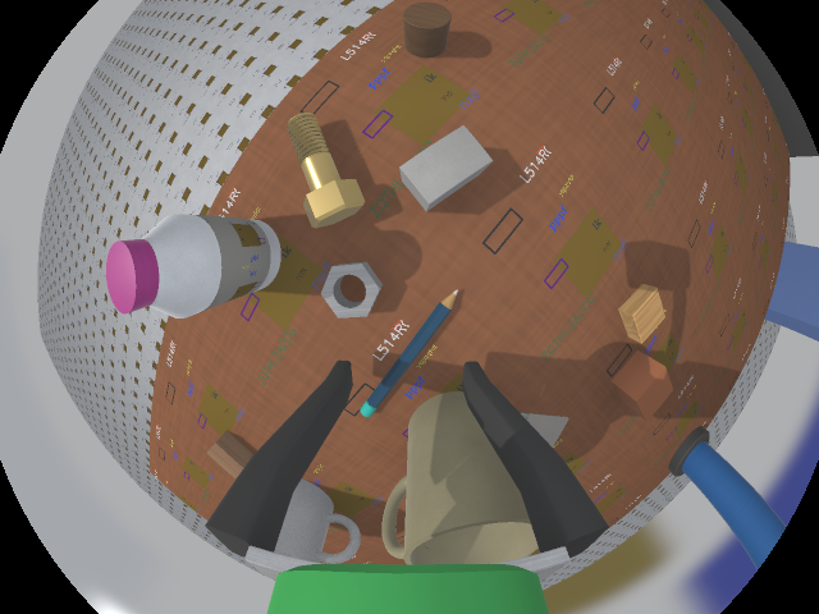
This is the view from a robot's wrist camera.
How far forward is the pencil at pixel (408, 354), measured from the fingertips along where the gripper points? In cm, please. Approximately 1.2 cm.
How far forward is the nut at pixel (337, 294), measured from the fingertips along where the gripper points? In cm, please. Approximately 1.5 cm.
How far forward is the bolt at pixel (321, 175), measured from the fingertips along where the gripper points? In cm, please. Approximately 0.6 cm.
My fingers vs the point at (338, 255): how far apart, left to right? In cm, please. 4.5 cm to the left, more or less.
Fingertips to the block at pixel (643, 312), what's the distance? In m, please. Distance is 0.187 m.
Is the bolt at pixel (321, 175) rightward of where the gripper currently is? Nope.
